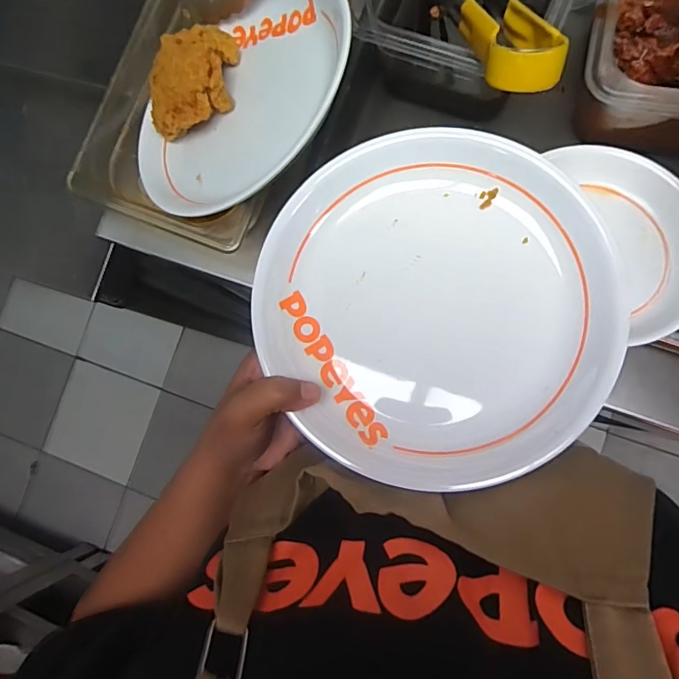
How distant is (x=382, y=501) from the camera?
26.2 centimetres

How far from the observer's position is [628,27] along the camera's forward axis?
0.39 meters

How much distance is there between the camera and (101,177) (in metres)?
0.43

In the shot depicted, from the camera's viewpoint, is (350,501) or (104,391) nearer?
(350,501)

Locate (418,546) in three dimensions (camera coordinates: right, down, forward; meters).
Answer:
(0.039, 0.102, 0.232)

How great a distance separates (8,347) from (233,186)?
1356mm

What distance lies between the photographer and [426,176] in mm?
323

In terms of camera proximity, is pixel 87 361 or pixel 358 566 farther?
pixel 87 361

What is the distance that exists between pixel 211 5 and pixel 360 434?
0.40 metres

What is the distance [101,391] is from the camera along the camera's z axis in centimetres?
138.9

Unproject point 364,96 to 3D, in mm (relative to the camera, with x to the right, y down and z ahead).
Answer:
(24, -236, 457)

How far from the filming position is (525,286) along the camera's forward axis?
0.31m

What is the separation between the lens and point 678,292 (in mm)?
366

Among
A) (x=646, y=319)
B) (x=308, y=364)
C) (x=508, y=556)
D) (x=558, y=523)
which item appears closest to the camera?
(x=508, y=556)

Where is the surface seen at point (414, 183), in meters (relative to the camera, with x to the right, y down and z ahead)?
(0.052, -0.107, 0.324)

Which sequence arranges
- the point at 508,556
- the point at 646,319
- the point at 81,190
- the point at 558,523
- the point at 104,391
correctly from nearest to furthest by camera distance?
the point at 508,556, the point at 558,523, the point at 646,319, the point at 81,190, the point at 104,391

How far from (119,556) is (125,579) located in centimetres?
2.2

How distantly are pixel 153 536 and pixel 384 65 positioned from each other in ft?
1.42

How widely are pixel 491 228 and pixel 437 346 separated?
8.8cm

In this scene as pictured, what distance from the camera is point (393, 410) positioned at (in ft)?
1.01

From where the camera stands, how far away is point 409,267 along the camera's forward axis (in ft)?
1.06

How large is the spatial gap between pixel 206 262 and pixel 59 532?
1.25 metres

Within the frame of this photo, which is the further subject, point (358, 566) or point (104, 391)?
point (104, 391)
